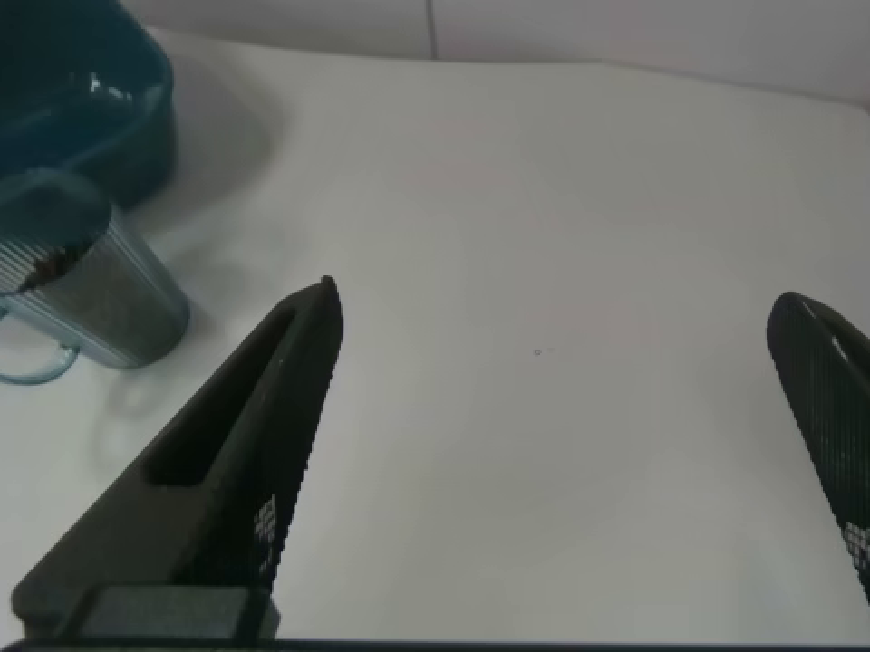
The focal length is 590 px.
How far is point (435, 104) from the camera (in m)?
0.498
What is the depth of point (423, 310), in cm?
40.9
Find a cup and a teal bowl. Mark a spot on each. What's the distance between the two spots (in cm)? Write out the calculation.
Cup: at (40, 250), depth ≈ 35.3 cm
Teal bowl: at (53, 71), depth ≈ 47.5 cm
Difference across the image ≈ 18.6 cm
Depth difference = 47.5 − 35.3 = 12.2 cm
Distance = √(difference across the image² + depth difference²) = √(18.6² + 12.2²) = 22.2 cm
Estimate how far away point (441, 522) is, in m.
0.345
